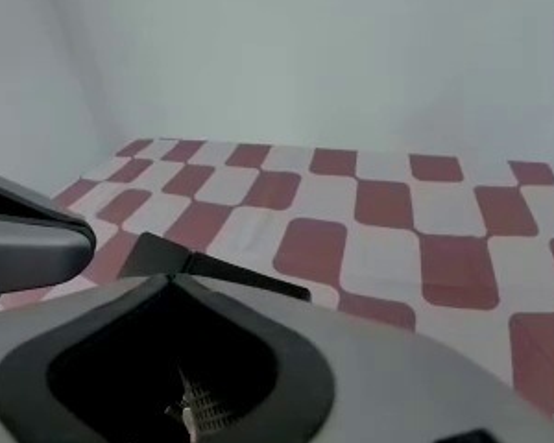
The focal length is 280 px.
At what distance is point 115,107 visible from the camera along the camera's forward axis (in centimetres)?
117.5

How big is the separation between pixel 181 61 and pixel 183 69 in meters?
0.032

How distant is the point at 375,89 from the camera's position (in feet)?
2.861

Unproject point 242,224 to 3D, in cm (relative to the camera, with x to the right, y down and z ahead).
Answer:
(-4.0, 0.4, 34.0)

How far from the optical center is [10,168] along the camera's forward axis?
90.0 cm

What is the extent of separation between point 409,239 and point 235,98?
89.2cm

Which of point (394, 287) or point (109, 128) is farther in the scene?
point (109, 128)

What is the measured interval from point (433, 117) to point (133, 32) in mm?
1188

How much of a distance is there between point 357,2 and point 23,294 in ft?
3.349

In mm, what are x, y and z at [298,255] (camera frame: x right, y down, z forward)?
(21, 34, 300)

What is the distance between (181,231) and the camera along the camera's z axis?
1.104ft

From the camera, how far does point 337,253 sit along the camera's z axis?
0.984 ft

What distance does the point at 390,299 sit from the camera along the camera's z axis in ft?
0.847

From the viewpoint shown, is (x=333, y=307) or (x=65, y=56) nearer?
(x=333, y=307)

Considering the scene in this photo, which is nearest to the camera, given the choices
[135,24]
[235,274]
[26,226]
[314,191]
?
[26,226]

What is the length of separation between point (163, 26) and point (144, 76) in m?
0.264

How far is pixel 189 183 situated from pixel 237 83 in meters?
0.703

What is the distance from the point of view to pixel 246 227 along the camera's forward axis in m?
0.336

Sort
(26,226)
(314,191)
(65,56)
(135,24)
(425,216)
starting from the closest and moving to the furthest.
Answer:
(26,226) → (425,216) → (314,191) → (135,24) → (65,56)

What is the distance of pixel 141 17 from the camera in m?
0.815

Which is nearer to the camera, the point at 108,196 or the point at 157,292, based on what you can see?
the point at 157,292

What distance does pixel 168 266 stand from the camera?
17.0 centimetres

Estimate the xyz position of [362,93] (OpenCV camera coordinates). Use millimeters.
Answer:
(303, -398, 889)
